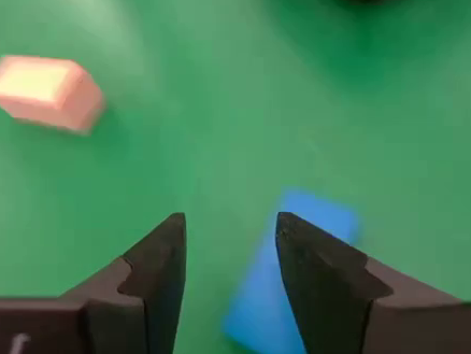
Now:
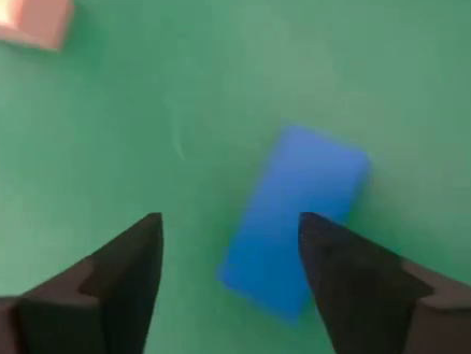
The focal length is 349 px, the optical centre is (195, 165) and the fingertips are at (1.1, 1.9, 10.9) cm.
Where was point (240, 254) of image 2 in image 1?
[241, 308]
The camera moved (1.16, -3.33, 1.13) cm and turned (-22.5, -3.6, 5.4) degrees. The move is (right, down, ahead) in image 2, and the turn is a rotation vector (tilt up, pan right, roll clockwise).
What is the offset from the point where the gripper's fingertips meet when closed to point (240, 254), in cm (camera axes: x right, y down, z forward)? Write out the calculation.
Match in image 1: (241, 308)
Lens distortion: small
Corrected for the turn = (241, 308) rotated by (22.5, 3.6, -5.4) degrees = (266, 159)
Disparity in y = 159 - 254 = -95 px
Pixels from centre = 159 - 165 = -6 px
Depth = (focal length * move down - pixels from centre * move ahead) / disparity = (349 * (-3.33) - (-6) * 1.13) / (-95) = (-1162.17 - (-6.78)) / (-95) = -1155.39 / (-95) = 12.2 cm
Right of the camera = (x - centre x) * depth / focal length = (240 - 195) * 12.2 / 349 = 1.6 cm
Down from the camera = (y - centre y) * depth / focal length = (254 - 165) * 12.2 / 349 = 3.1 cm
Offset = (right, down, depth) - fingertips = (1.6, 3.1, 12.2) - (1.1, 1.9, 10.9) = (0.5, 1.2, 1.3) cm
If I closed now, would that point be between the fingertips? maybe
